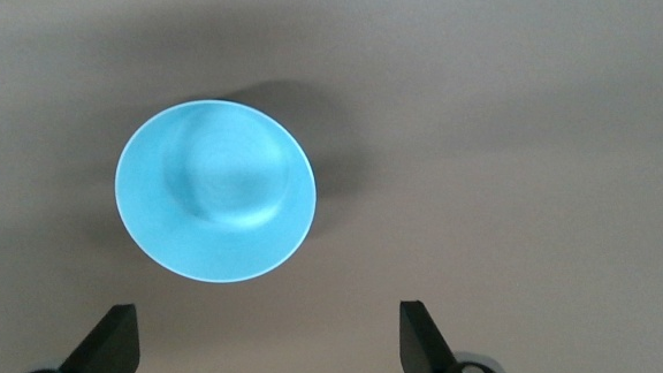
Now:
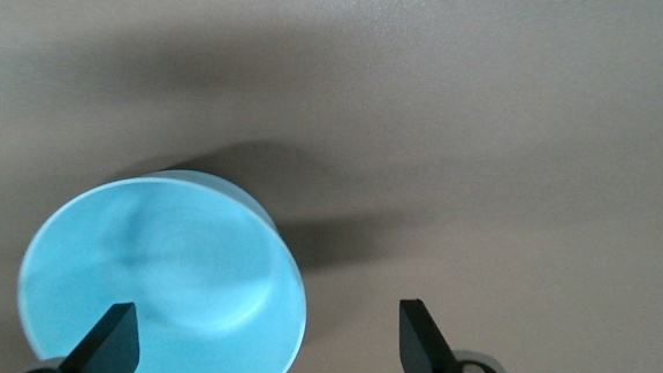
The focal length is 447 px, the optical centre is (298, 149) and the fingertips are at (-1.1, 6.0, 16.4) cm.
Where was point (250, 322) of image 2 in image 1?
[269, 220]
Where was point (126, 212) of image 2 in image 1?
[182, 131]
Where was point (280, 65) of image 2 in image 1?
[296, 23]
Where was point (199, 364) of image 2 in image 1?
[233, 247]
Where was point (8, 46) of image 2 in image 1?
[95, 9]
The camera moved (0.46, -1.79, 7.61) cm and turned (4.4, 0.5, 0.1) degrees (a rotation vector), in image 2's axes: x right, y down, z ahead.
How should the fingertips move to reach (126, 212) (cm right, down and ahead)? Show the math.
Same point in image 1: (182, 131)
Lens distortion: small
Without the rotation = (182, 131) rotated by (-4.4, -0.5, -0.1) degrees = (178, 166)
Shift in x = 178 - 126 = 52 px
Pixels from centre = 178 - 298 = -120 px
Depth = (focal length * move right - pixels from centre * move ahead) / shift = (447 * 0.46 - (-120) * 7.61) / 52 = (205.62 - (-913.2)) / 52 = 1118.82 / 52 = 21.5 cm
Right of the camera = (x - centre x) * depth / focal length = (126 - 298) * 21.5 / 447 = -8.3 cm
Down from the camera = (y - centre y) * depth / focal length = (212 - 149) * 21.5 / 447 = 3.0 cm
Offset = (right, down, depth) - fingertips = (-8.3, 3.0, 21.5) - (-1.1, 6.0, 16.4) = (-7.2, -3.0, 5.1) cm
If I closed now, would that point be between the fingertips? no
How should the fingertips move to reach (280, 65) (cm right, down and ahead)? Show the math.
Same point in image 1: (296, 23)
Lens distortion: small
Without the rotation = (296, 23) rotated by (-4.4, -0.5, -0.1) degrees = (292, 59)
Shift in x = 292 - 280 = 12 px
Pixels from centre = 292 - 298 = -6 px
Depth = (focal length * move right - pixels from centre * move ahead) / shift = (447 * 0.46 - (-6) * 7.61) / 12 = (205.62 - (-45.66)) / 12 = 251.28 / 12 = 20.9 cm
Right of the camera = (x - centre x) * depth / focal length = (280 - 298) * 20.9 / 447 = -0.8 cm
Down from the camera = (y - centre y) * depth / focal length = (65 - 149) * 20.9 / 447 = -3.9 cm
Offset = (right, down, depth) - fingertips = (-0.8, -3.9, 20.9) - (-1.1, 6.0, 16.4) = (0.3, -9.9, 4.5) cm
If I closed now, would that point be between the fingertips? no
